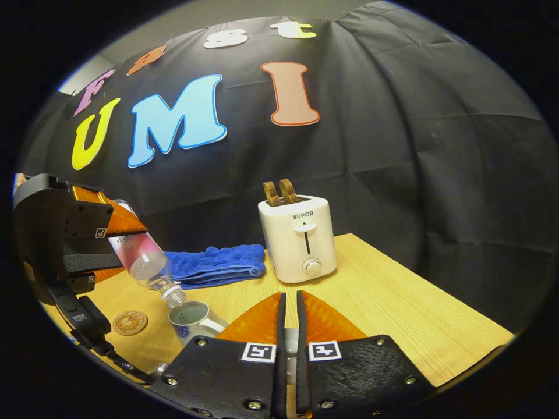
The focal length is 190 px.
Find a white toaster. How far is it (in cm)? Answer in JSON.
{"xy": [297, 223], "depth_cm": 30.5}
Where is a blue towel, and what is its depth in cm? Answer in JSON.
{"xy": [216, 266], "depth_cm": 38.0}
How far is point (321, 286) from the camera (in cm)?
30.5
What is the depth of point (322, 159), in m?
0.540
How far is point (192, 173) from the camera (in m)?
0.469
